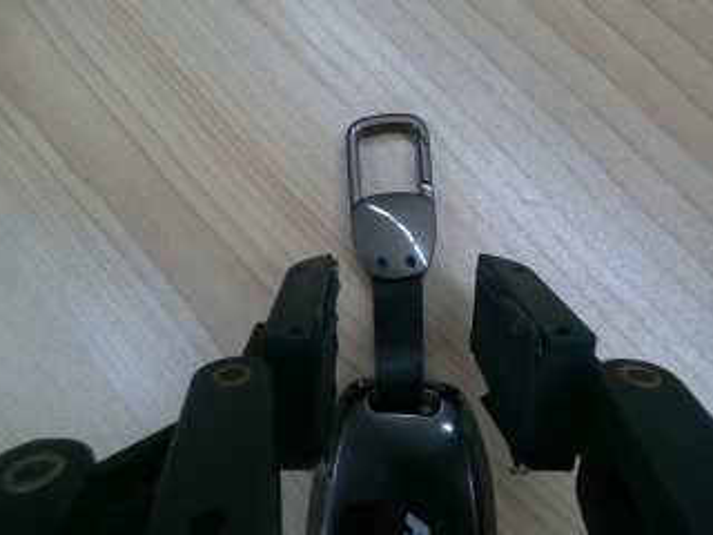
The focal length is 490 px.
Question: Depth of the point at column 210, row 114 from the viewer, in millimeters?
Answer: The camera is 134 millimeters from the point at column 210, row 114.

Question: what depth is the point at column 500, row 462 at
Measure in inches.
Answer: Estimated at 4.6 inches.

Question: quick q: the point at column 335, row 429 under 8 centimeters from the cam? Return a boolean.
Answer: false

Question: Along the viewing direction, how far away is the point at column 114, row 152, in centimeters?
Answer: It's 13.6 centimeters away.

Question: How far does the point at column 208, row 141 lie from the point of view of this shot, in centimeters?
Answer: Roughly 13.3 centimeters.

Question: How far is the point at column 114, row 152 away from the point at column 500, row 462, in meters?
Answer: About 0.131 meters apart.

